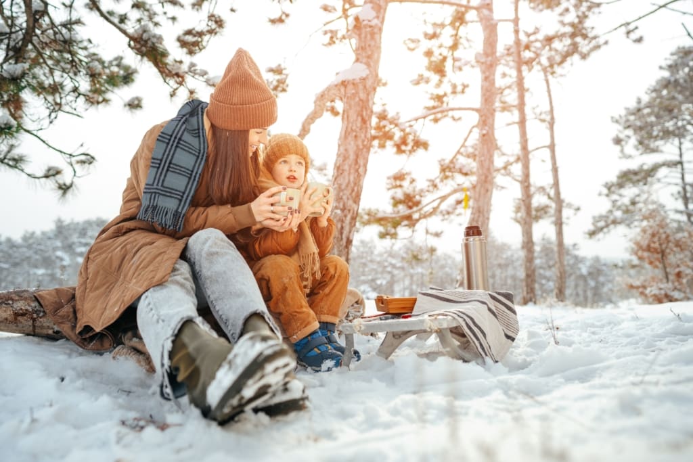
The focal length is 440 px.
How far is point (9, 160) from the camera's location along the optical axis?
182 inches

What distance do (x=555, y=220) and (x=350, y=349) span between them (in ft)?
41.3

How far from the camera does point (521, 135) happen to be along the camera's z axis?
11.0 m

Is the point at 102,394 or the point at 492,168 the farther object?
the point at 492,168

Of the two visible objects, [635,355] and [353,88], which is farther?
[353,88]

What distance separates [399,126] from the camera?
25.1 feet

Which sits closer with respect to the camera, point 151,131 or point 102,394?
point 102,394

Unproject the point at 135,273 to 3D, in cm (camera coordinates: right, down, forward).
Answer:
(-80, 16, 165)

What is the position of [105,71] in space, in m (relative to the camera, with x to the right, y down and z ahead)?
(-3.02, -2.00, 5.45)

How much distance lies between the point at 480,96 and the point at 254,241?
20.7 ft

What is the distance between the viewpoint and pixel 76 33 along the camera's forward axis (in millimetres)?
5176

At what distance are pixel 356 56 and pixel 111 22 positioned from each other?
313 centimetres

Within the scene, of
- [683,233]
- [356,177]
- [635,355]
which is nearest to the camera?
[635,355]

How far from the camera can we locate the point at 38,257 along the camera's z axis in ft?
144

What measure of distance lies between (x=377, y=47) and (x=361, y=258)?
48.5 meters

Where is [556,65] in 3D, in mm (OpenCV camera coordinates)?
(5469, -4316, 11352)

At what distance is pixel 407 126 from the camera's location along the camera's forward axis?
7.70m

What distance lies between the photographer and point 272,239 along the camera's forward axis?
7.11 feet

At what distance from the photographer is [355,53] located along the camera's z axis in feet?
14.3

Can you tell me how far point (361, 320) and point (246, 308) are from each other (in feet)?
2.65

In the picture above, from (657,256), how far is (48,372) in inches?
616

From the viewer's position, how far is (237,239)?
7.09ft

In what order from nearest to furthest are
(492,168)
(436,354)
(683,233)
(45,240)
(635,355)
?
(635,355) → (436,354) → (492,168) → (683,233) → (45,240)
